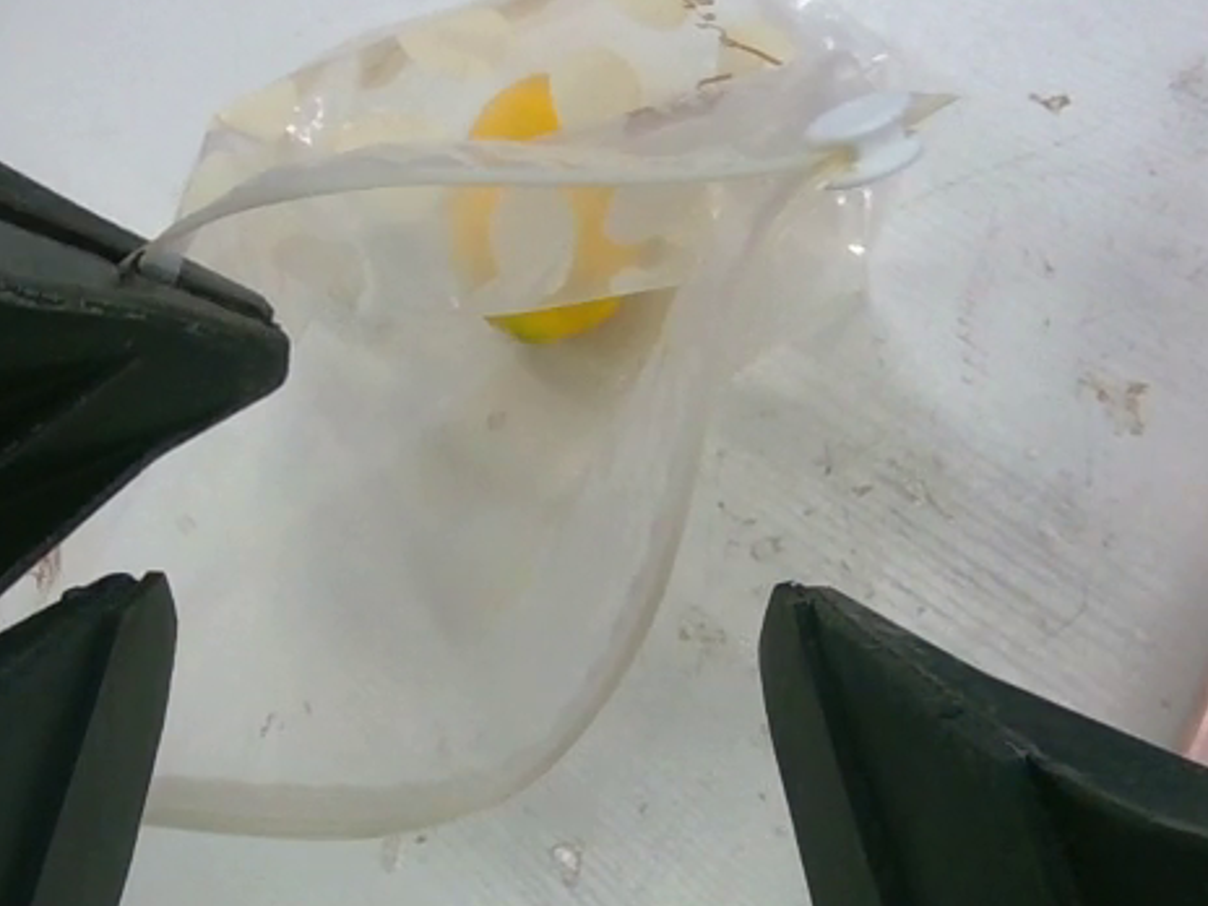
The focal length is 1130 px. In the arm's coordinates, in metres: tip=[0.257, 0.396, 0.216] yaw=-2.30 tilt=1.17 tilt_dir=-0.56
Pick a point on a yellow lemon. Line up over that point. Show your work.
Yellow lemon: at (521, 118)
Spot straight below the gripper: (734, 691)
Error right in the picture ≈ -0.033 m
Error up in the picture ≈ 0.146 m
Picture right, in the arm's axes = (cos(yaw), sin(yaw)) = (cos(-2.30), sin(-2.30)) = (-0.666, -0.746)
Picture up, in the arm's axes = (-sin(yaw), cos(yaw)) = (0.746, -0.666)
Move = error right · picture right + error up · picture up = -0.033 · (-0.666, -0.746) + 0.146 · (0.746, -0.666) = (0.131, -0.073) m
Target = tip + move = (0.257, 0.396) + (0.131, -0.073) = (0.388, 0.323) m
Distance to move = √(0.131² + (-0.073)²) = 0.150 m
Lined up already (within 0.02 m)? 0.150 ≥ 0.02, so no
